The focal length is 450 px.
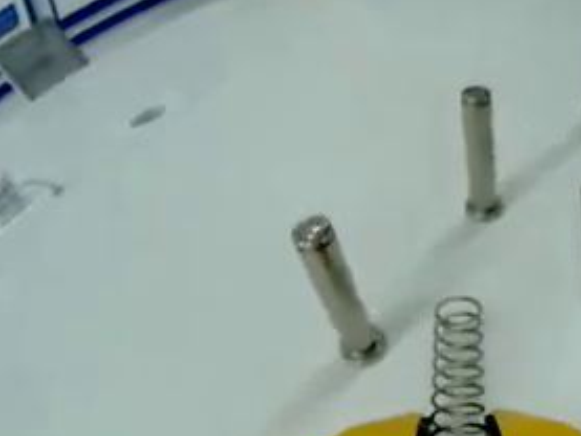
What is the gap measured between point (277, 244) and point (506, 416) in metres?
0.139

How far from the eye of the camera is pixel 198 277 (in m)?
0.216

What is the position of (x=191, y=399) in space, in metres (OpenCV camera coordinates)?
(-0.043, 0.069, 0.164)

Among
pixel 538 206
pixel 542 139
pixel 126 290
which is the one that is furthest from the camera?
pixel 126 290

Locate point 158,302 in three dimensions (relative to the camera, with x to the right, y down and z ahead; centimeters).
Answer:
(-6.8, 4.1, 21.3)

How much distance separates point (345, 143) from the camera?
0.263 metres

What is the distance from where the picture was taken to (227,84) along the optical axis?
416 millimetres

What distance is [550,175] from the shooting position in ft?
0.603

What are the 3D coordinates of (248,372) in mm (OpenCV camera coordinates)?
(-19, 58, 164)

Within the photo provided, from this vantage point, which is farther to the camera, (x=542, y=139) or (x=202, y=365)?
(x=542, y=139)

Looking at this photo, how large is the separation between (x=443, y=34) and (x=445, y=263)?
28.0 cm

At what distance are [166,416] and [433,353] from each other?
0.352 feet

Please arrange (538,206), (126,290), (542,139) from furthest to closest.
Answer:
(126,290)
(542,139)
(538,206)

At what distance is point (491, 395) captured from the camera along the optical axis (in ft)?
0.399

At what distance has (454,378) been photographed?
5.17 inches

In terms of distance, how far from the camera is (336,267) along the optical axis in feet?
0.402

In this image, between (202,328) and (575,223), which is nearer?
(575,223)

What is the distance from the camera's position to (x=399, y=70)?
1.067 ft

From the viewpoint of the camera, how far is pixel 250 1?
2.590ft

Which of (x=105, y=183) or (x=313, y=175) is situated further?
(x=105, y=183)

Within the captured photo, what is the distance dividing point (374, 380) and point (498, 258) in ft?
0.227

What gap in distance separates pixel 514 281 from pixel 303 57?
0.326 m

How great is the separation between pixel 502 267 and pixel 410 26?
0.328 metres
